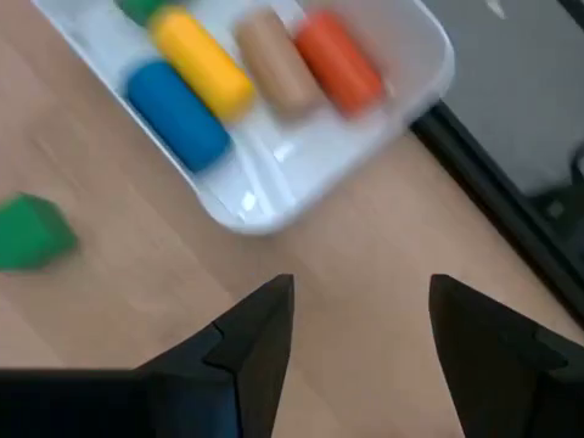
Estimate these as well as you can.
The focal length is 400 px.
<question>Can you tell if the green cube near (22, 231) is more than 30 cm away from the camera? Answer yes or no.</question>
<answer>No</answer>
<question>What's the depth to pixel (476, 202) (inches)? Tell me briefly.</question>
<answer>From where the picture was taken, pixel (476, 202) is about 10.0 in away.</answer>
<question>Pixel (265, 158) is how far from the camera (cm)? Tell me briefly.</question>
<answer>Seen from the camera, pixel (265, 158) lies at a depth of 24.9 cm.</answer>
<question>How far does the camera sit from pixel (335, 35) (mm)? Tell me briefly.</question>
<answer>Pixel (335, 35) has a depth from the camera of 229 mm.</answer>
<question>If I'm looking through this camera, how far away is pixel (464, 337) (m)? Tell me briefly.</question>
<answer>Pixel (464, 337) sits 0.080 m from the camera.</answer>
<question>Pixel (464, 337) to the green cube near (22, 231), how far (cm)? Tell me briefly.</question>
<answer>From pixel (464, 337) to the green cube near (22, 231) it is 21.9 cm.</answer>
